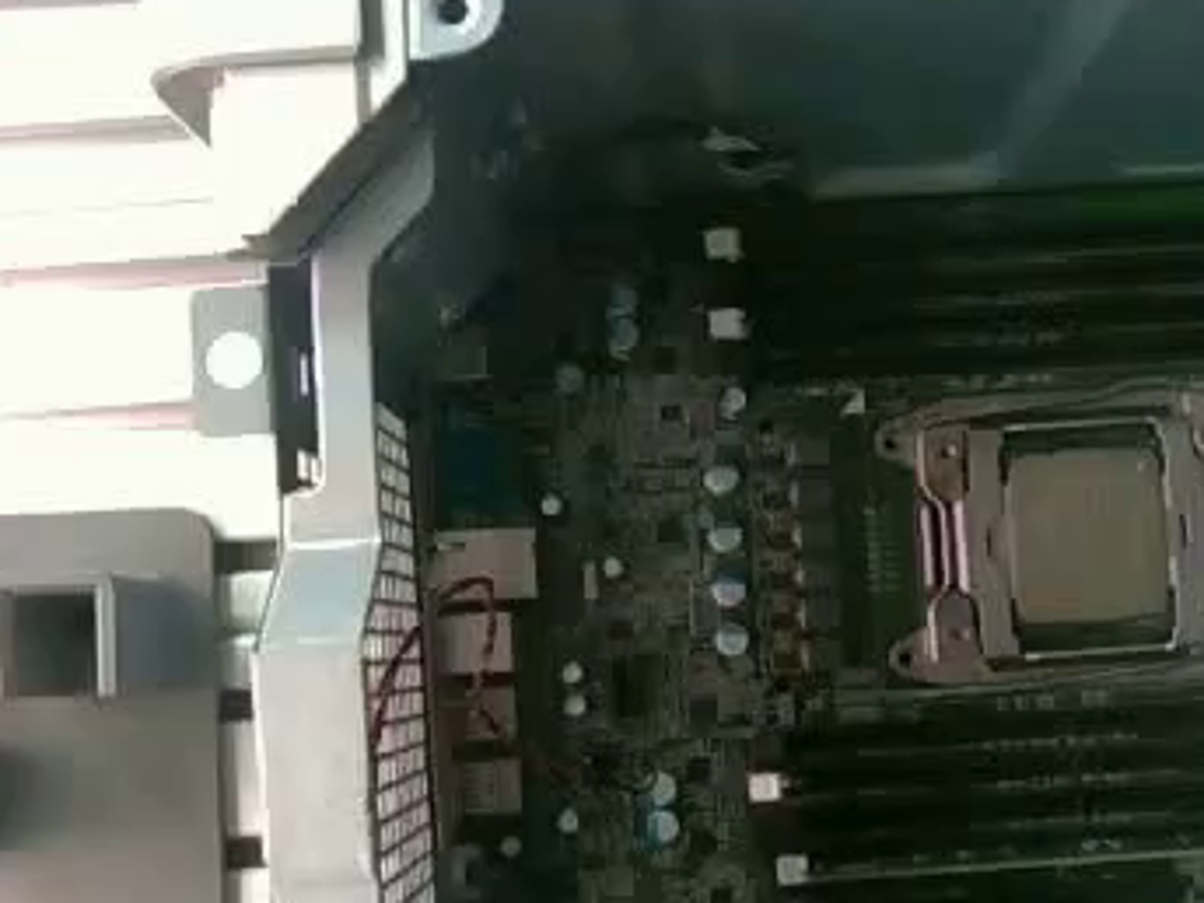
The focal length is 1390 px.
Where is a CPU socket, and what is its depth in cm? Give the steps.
Position in the image: (1083, 551)
Edge pixels: (1070, 393), (1088, 673)
Size in pixels = √((1088 - 1070)² + (673 - 393)²) = 281 px
Real size ≈ 7.2 cm
Distance = focal length · real size / size in pixels = 1390 · 7.2 / 281 = 35.6 cm
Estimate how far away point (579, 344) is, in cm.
35.8
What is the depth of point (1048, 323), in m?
0.359
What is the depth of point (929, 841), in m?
0.352
